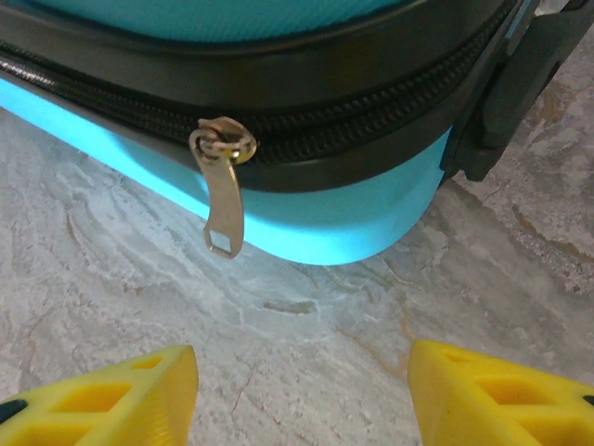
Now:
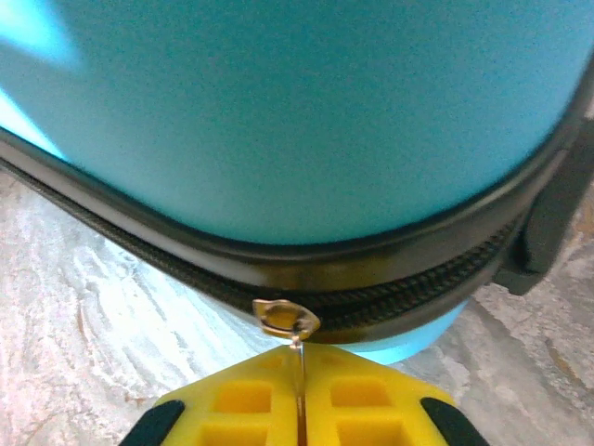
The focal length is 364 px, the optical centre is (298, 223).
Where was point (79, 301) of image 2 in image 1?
[67, 211]
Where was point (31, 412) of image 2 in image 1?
[28, 309]
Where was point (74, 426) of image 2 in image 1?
[75, 317]
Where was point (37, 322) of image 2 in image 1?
[24, 233]
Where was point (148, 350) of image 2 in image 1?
[143, 246]
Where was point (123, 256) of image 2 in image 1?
[110, 168]
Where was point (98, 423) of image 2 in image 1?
[100, 311]
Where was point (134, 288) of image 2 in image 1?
[123, 195]
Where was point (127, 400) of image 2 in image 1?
[126, 290]
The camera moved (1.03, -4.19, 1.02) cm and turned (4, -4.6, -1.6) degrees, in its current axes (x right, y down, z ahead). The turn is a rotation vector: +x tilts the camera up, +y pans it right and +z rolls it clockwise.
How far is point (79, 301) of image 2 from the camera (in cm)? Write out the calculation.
Match in image 1: (67, 211)
Lens distortion: small
Without the rotation = (67, 211) rotated by (-4, 4.6, 1.6) degrees = (106, 231)
Parallax in y = 231 - 301 = -70 px
Pixels from centre = 231 - 223 = 8 px
Depth = (focal length × move down - pixels from centre × move ahead) / parallax = (364 × (-4.19) - 8 × 1.02) / (-70) = (-1525.16 - 8.16) / (-70) = -1533.32 / (-70) = 21.9 cm
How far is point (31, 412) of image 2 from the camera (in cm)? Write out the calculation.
Match in image 1: (28, 309)
Lens distortion: small
Without the rotation = (28, 309) rotated by (-4, 4.6, 1.6) degrees = (64, 324)
Parallax in y = 324 - 412 = -88 px
Pixels from centre = 324 - 223 = 101 px
Depth = (focal length × move down - pixels from centre × move ahead) / parallax = (364 × (-4.19) - 101 × 1.02) / (-88) = (-1525.16 - 103.02) / (-88) = -1628.18 / (-88) = 18.5 cm
